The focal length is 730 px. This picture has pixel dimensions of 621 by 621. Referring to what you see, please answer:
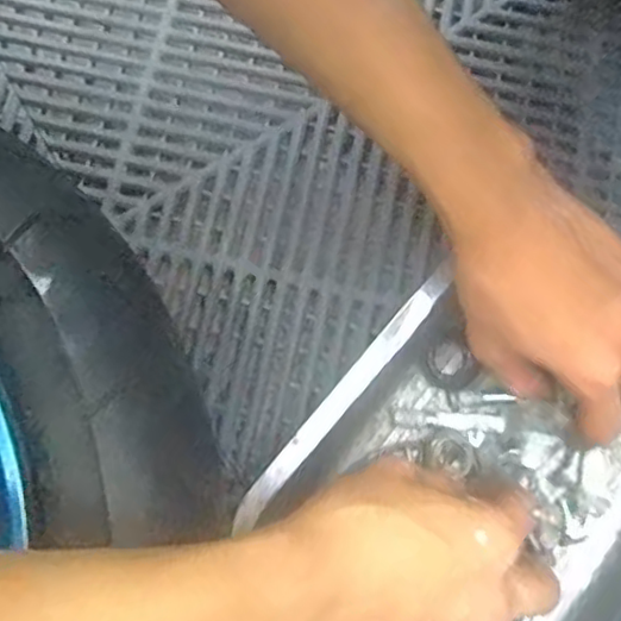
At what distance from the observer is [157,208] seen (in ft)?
1.431

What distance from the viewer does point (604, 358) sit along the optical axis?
1.070 ft

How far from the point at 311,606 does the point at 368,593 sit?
0.93 inches

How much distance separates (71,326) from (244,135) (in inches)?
7.34

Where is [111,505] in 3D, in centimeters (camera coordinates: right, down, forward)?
(-7.6, 7.2, 29.5)

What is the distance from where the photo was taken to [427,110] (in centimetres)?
29.5

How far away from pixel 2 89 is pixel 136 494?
0.285 metres

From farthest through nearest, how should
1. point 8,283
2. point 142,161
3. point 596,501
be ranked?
point 142,161 > point 596,501 > point 8,283

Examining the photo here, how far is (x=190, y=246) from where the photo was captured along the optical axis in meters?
0.433

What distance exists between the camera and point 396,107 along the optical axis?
0.296 meters

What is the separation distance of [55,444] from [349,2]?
213 mm

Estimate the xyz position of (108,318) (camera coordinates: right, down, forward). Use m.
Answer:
(-0.087, 0.002, 0.320)

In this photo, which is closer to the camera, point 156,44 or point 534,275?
point 534,275

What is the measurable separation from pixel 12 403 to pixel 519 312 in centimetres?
22.1

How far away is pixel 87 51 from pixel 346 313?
23.5 cm

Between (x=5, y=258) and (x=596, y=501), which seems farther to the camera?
(x=596, y=501)

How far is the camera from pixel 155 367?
0.324 meters

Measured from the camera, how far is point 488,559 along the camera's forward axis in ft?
1.002

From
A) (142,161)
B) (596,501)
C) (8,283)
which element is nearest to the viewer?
(8,283)

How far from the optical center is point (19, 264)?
312 mm

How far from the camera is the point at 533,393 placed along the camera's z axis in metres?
0.383

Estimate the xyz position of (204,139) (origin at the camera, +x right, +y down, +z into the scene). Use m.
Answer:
(-0.066, -0.107, 0.444)

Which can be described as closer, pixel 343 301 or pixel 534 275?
pixel 534 275
